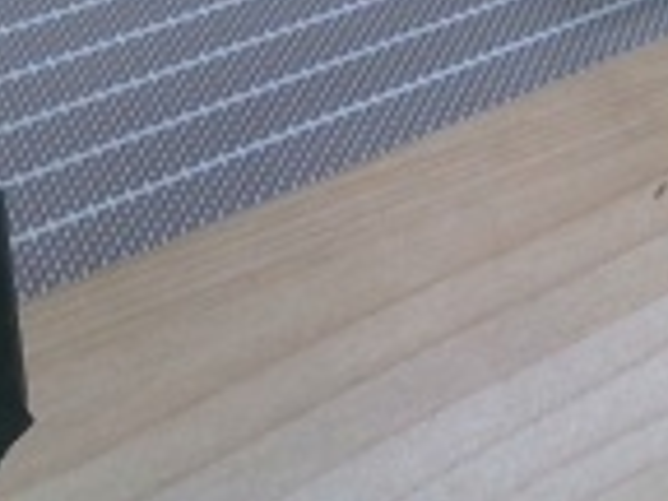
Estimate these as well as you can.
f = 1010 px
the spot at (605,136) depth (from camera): 20.6 cm
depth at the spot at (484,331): 18.2 cm
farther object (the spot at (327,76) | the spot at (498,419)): The spot at (327,76)
